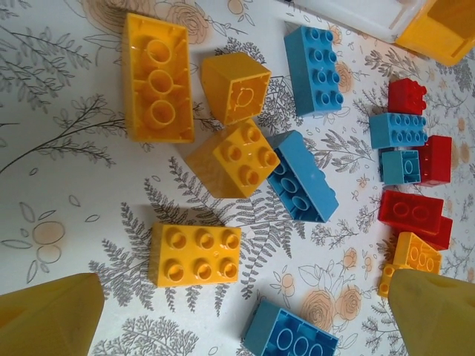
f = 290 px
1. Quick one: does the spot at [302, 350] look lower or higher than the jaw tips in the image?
lower
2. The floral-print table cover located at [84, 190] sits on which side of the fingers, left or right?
left
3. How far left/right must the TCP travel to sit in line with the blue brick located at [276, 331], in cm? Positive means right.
2.1
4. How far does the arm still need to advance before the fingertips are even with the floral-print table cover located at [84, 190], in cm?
5.9
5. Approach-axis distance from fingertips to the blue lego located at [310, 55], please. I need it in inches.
6.3
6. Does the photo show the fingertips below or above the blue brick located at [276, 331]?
above
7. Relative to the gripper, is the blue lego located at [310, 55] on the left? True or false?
false
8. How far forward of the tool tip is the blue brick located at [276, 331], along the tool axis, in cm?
5.1
